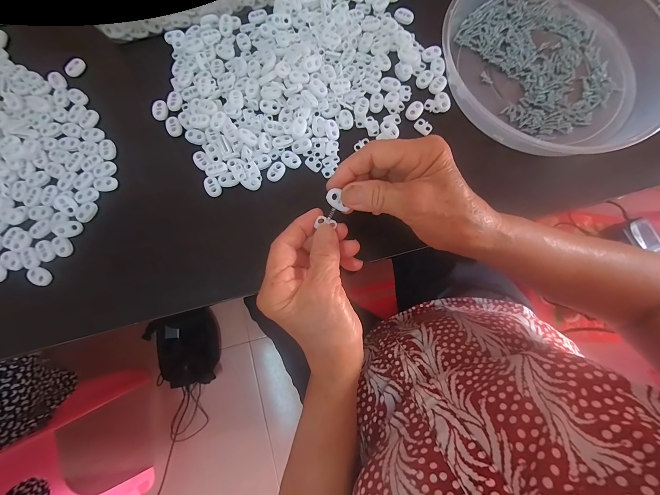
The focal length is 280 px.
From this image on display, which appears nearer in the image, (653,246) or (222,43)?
(222,43)

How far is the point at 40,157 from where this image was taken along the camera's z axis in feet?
0.984

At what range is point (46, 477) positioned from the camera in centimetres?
65.5

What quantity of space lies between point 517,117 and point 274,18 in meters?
0.295

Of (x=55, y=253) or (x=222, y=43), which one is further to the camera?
(x=222, y=43)

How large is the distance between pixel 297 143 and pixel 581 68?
12.92 inches

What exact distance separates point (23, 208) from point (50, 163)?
54mm

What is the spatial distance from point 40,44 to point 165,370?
0.915m

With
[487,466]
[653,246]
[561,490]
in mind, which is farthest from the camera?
[653,246]

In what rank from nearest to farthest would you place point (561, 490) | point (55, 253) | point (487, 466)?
point (561, 490)
point (487, 466)
point (55, 253)

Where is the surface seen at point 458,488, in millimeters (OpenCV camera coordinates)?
(81, 151, 177)

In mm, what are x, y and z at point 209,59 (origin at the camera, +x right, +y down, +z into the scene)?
(-136, -213, 322)

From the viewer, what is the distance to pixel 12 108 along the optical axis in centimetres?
30.9

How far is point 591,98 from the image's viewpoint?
0.308m

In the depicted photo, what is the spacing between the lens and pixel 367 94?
31.5 cm

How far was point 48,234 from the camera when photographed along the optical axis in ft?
0.936

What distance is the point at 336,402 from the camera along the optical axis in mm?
214

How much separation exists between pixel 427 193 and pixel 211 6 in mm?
337

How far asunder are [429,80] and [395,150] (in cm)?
17.4

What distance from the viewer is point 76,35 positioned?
329 millimetres

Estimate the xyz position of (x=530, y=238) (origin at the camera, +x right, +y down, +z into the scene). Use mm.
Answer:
(149, -7, 211)

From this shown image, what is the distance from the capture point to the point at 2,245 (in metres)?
0.282
